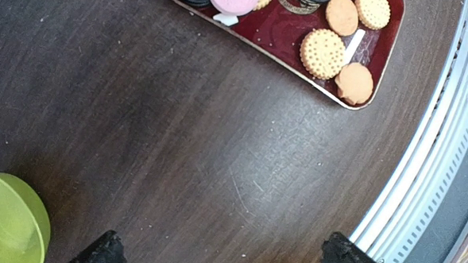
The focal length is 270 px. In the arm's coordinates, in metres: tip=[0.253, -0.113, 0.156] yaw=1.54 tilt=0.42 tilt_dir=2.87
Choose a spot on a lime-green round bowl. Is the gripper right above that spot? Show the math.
Lime-green round bowl: at (4, 220)
Where the gripper would land: (206, 166)
Gap right in the image ~ -0.220 m
Gap up in the image ~ -0.065 m
Image right, in the arm's axes = (cos(yaw), sin(yaw)) = (cos(1.54), sin(1.54)) = (0.031, 1.000)
Image up, in the arm's axes = (-sin(yaw), cos(yaw)) = (-1.000, 0.031)
Move = gap right * image right + gap up * image up = -0.220 * (0.031, 1.000) + (-0.065) * (-1.000, 0.031) = (0.058, -0.222) m
New position = tip + move = (0.253, -0.113) + (0.058, -0.222) = (0.311, -0.335) m
Length of the move = sqrt(0.058**2 + (-0.222)**2) = 0.229 m
Lined up (within 0.02 m)? 0.229 >= 0.02, so no
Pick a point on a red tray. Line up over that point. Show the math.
Red tray: at (276, 31)
Where the gripper would land: (206, 166)
Gap right in the image ~ 0.066 m
Gap up in the image ~ 0.126 m
Image right, in the arm's axes = (cos(yaw), sin(yaw)) = (cos(1.54), sin(1.54)) = (0.031, 1.000)
Image up, in the arm's axes = (-sin(yaw), cos(yaw)) = (-1.000, 0.031)
Move = gap right * image right + gap up * image up = 0.066 * (0.031, 1.000) + 0.126 * (-1.000, 0.031) = (-0.124, 0.070) m
New position = tip + move = (0.253, -0.113) + (-0.124, 0.070) = (0.129, -0.043) m
Length of the move = sqrt((-0.124)**2 + 0.070**2) = 0.142 m
Already lined up (within 0.02 m)? 0.142 >= 0.02, so no
